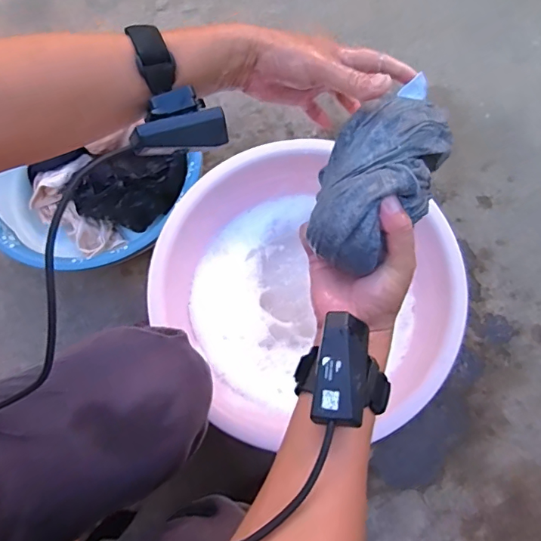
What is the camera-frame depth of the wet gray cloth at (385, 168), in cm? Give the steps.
Opposite edges: (424, 76), (334, 268)
Real span across the line of sight ≈ 17.8 cm
Span in pixels = √((424 − 334)² + (268 − 76)²) = 212 px
Focal length ≈ 450 px
Distance from the camera = focal length × real span / span in pixels = 450 × 17.8 / 212 = 37.8 cm
